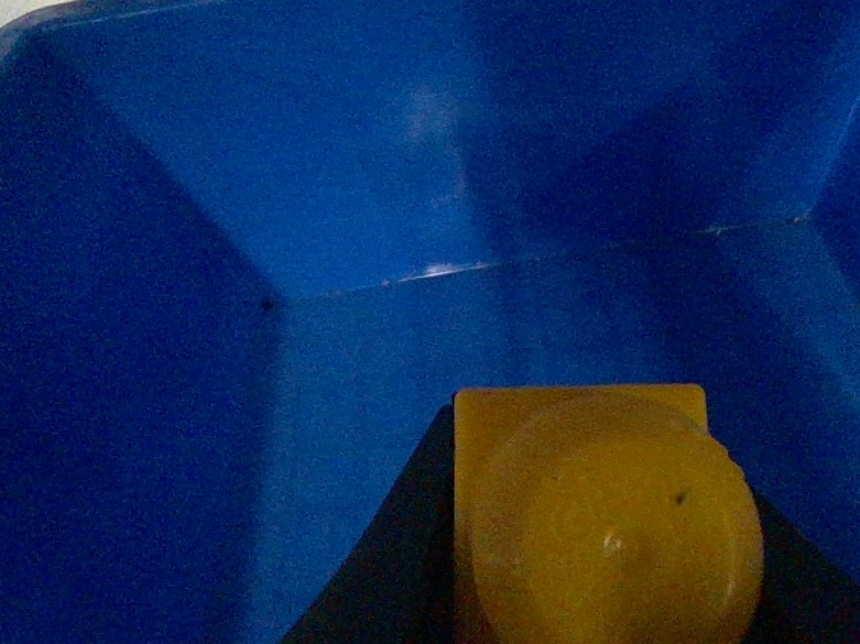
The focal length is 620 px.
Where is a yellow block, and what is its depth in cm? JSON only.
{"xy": [610, 523], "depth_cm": 6.3}
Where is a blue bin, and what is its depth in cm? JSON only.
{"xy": [331, 192], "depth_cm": 29.0}
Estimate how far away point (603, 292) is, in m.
0.321
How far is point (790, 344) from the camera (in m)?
0.290
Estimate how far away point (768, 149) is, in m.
0.293
